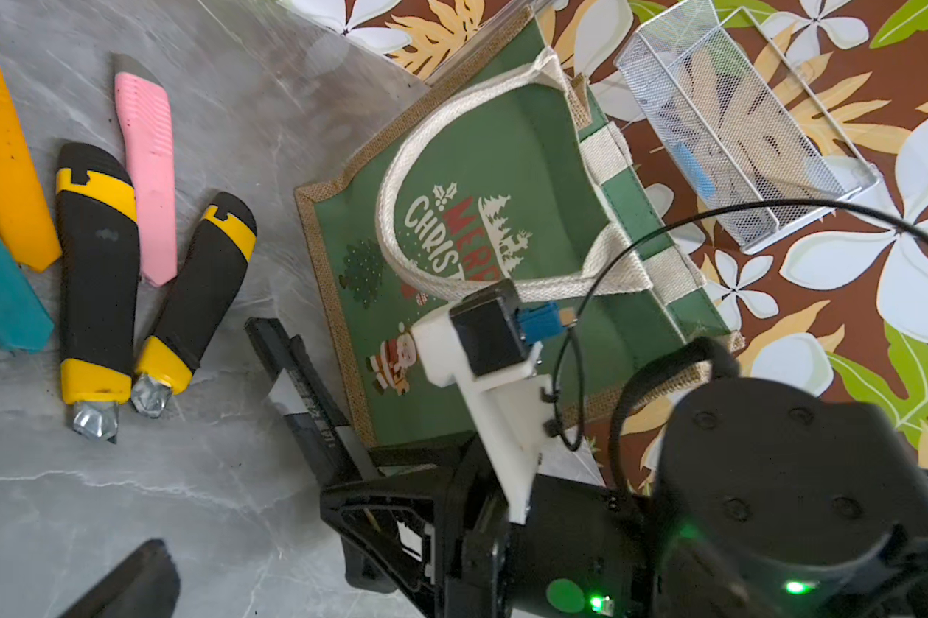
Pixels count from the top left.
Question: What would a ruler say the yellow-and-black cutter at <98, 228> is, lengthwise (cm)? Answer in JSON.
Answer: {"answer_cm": 15.6}

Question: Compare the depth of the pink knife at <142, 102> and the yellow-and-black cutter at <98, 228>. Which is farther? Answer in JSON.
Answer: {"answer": "pink knife"}

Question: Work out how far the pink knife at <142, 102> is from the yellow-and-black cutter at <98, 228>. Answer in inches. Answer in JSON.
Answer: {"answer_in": 4.2}

